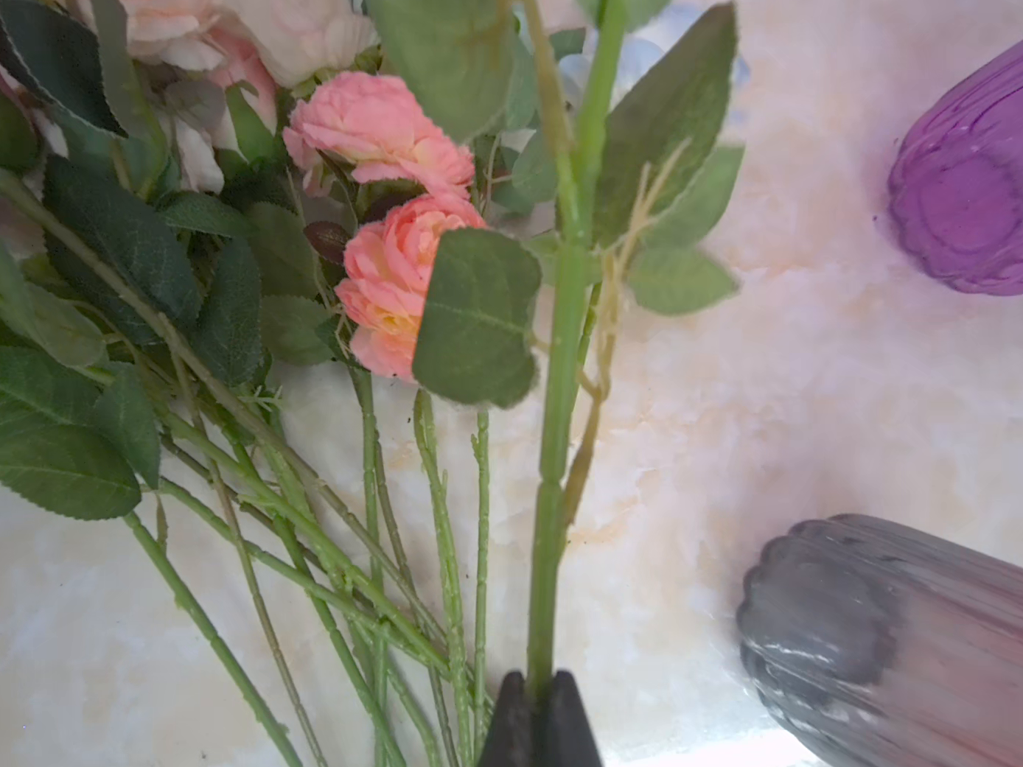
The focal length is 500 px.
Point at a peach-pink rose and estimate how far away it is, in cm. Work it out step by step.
Pixel: (388, 256)
Edge pixels: (357, 359), (435, 193)
Size in the image = sqrt((435 - 357)^2 + (359 - 193)^2) = 183 px
Physical size: about 6.9 cm
Depth = focal length * physical size / size in the image = 500 * 6.9 / 183 = 18.9 cm
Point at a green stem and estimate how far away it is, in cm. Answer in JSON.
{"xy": [187, 600], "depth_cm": 21.5}
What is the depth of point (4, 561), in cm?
23.9
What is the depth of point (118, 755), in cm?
23.2
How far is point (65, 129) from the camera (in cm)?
17.8
